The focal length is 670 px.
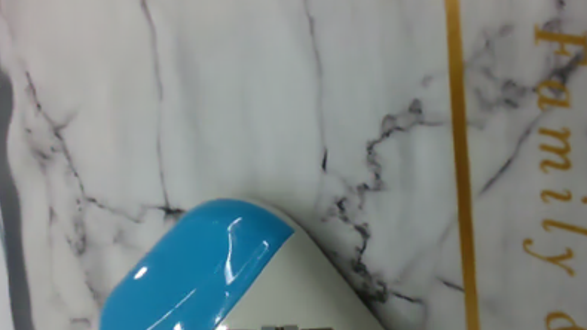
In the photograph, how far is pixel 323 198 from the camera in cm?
29.8

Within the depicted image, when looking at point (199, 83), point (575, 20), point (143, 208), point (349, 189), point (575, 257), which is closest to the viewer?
point (575, 20)

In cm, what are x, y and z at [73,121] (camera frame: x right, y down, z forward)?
(-11.8, -2.4, 36.0)

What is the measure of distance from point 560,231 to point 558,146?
0.107 feet

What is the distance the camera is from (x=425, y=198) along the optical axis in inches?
10.79

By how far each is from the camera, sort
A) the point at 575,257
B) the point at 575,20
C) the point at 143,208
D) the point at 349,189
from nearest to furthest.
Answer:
1. the point at 575,20
2. the point at 575,257
3. the point at 349,189
4. the point at 143,208

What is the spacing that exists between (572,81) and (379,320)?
132 millimetres

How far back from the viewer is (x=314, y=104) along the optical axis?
0.287m

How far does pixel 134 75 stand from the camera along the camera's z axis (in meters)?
0.331

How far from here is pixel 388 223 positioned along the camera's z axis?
28.5 centimetres

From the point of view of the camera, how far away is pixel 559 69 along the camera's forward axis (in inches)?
9.31

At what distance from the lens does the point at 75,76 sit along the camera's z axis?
35.1 cm

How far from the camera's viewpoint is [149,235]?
13.94 inches

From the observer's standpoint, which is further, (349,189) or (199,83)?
(199,83)

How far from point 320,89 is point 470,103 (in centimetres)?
6.3

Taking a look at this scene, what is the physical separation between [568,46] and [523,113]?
0.028 metres

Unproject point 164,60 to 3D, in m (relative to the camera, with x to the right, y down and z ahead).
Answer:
(-0.062, -0.050, 0.320)

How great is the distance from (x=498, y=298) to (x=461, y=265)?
0.062 ft

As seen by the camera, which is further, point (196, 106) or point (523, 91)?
point (196, 106)

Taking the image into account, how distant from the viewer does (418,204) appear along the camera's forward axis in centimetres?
27.6

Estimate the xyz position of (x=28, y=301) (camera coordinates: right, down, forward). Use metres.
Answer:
(-0.163, 0.084, 0.416)

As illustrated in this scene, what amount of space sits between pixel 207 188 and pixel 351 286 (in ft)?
0.277

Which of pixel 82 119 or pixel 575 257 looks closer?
pixel 575 257
